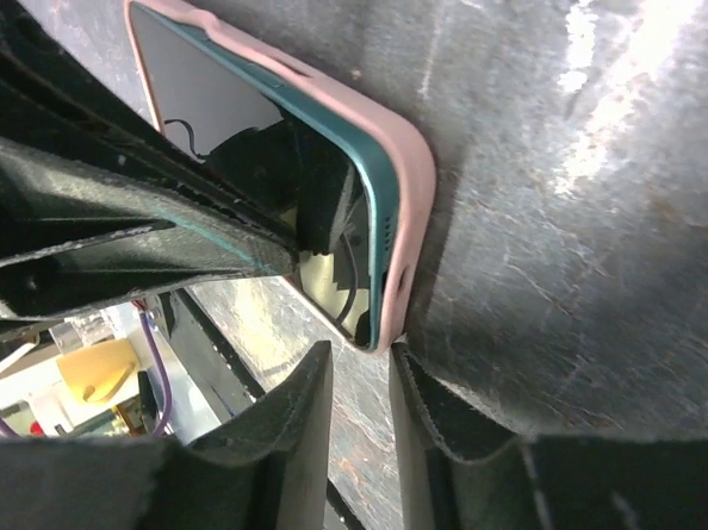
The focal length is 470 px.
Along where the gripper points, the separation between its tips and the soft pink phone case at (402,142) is 0.4 in.
